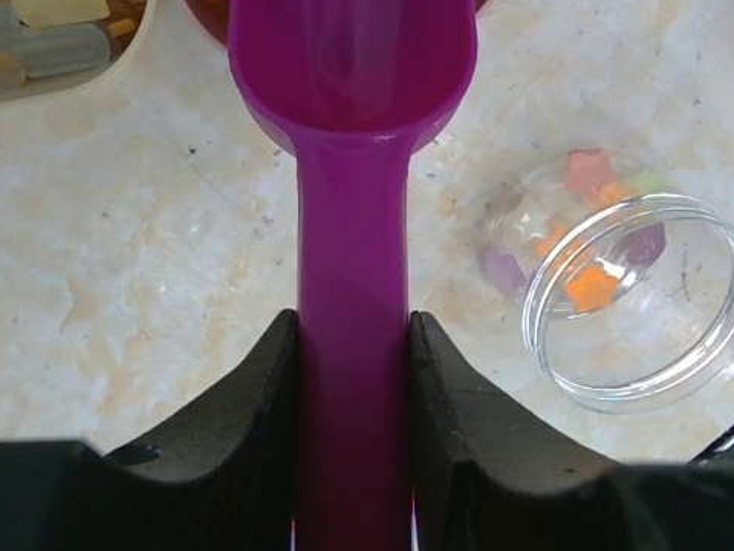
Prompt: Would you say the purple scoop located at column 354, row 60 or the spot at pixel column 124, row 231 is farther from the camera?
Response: The spot at pixel column 124, row 231.

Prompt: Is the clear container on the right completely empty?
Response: No, it has small colorful pieces in it.

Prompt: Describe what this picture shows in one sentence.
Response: A gripper holds a purple scoop by its handle above a pale mottled surface, with a clear container of small colorful pieces on the right and part of another container at the top left.

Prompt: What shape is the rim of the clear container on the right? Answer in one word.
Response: Round

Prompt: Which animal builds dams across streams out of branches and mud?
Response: The beaver

